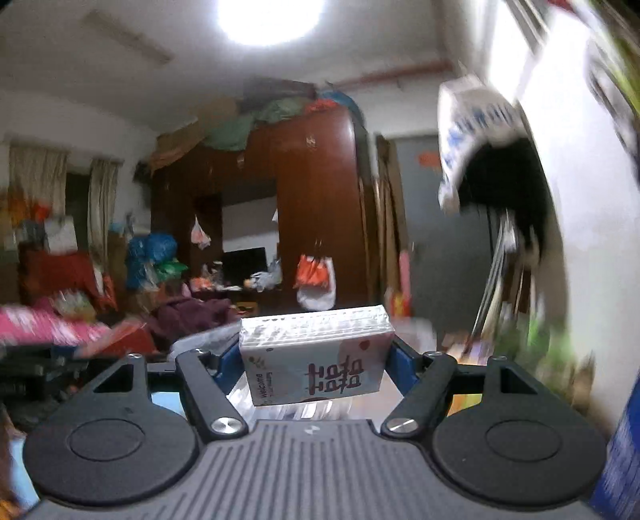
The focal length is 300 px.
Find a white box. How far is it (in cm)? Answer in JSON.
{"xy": [330, 354], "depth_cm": 11.3}
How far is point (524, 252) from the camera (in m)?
1.06
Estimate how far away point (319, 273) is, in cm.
246.5
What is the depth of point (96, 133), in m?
2.86
